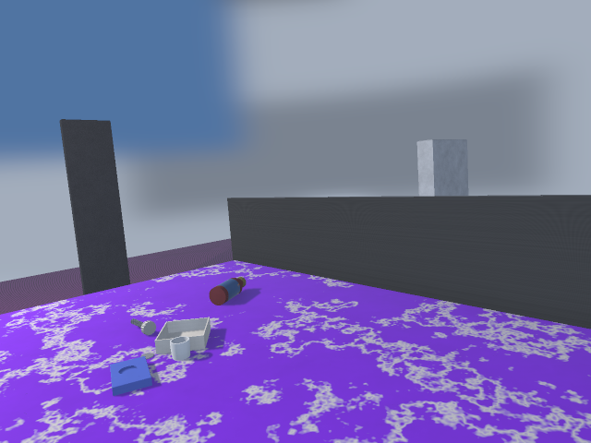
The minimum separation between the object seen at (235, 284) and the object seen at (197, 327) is 15 cm.
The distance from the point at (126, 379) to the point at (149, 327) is 22 cm.
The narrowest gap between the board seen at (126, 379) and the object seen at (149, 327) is 13 cm.
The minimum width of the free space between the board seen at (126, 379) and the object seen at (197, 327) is 3 cm.
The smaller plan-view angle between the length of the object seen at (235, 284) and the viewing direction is 20°.
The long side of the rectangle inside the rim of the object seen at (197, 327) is 10 cm.
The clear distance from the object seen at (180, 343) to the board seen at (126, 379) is 4 cm.
